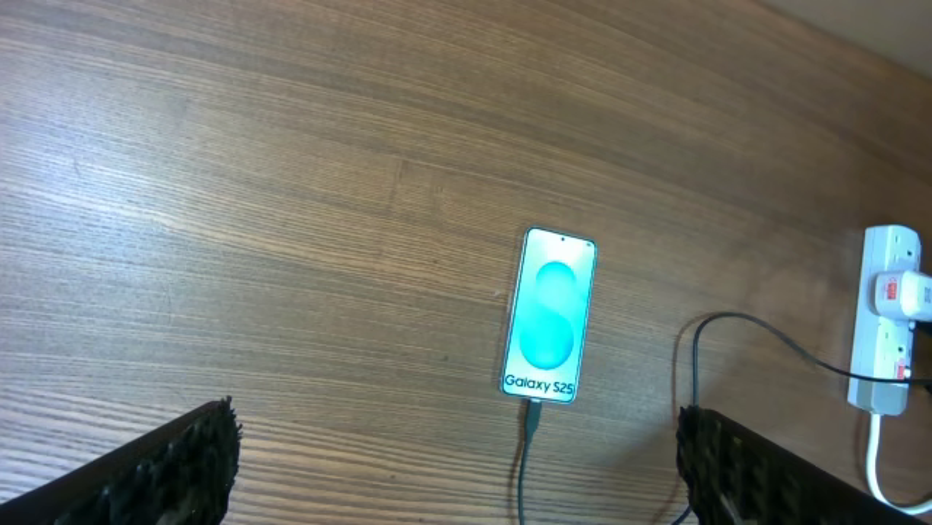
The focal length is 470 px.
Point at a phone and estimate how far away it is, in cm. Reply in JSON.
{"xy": [545, 343], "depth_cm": 41.2}
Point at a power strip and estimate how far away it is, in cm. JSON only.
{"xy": [881, 352], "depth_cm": 50.5}
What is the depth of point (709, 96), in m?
0.493
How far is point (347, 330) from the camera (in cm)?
37.4
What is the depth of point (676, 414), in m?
0.454
